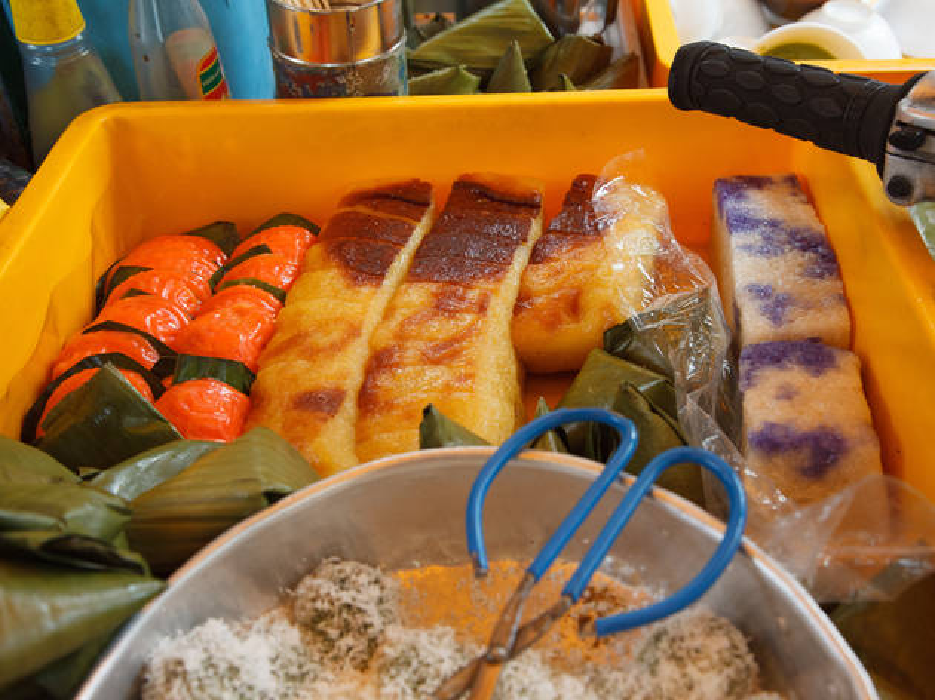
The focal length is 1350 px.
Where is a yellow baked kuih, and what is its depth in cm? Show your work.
Pixel: (337, 322)
Edges: (290, 441), (397, 183)
Size in the image = sqrt((397 - 290)**2 + (441 - 183)**2) = 279 px
True size ~ 16.5 cm
Depth = focal length * true size / size in the image = 1350 * 16.5 / 279 = 79.8 cm
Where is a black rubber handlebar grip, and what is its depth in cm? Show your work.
Pixel: (788, 98)
Edges: (673, 68), (889, 122)
Size in the image = sqrt((889 - 673)**2 + (122 - 68)**2) = 223 px
True size ~ 12.0 cm
Depth = focal length * true size / size in the image = 1350 * 12.0 / 223 = 72.6 cm
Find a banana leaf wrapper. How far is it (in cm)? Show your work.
Pixel: (214, 497)
Edges: (131, 545), (294, 448)
Size in the image = sqrt((294 - 131)**2 + (545 - 448)**2) = 190 px
True size ~ 8.4 cm
Depth = focal length * true size / size in the image = 1350 * 8.4 / 190 = 59.7 cm
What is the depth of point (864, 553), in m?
0.592
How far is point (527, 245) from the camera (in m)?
0.850
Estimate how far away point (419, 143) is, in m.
0.898
